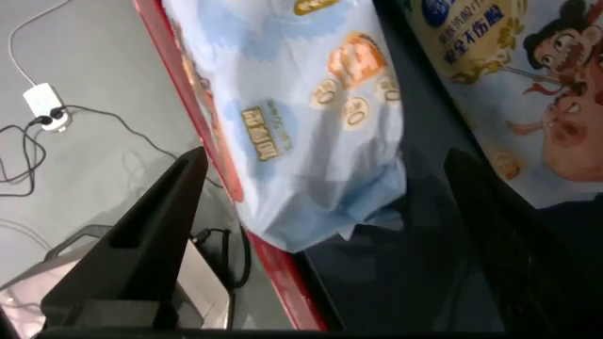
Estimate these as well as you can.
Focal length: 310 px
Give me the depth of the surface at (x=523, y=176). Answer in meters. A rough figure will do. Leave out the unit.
0.18
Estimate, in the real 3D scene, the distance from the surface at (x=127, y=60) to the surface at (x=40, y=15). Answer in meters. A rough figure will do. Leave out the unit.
0.35
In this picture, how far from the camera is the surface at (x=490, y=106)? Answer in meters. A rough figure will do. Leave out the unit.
0.18
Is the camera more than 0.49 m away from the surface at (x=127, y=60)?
yep
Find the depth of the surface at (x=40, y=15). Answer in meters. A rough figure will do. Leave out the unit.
1.12
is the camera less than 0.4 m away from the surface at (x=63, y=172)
nope
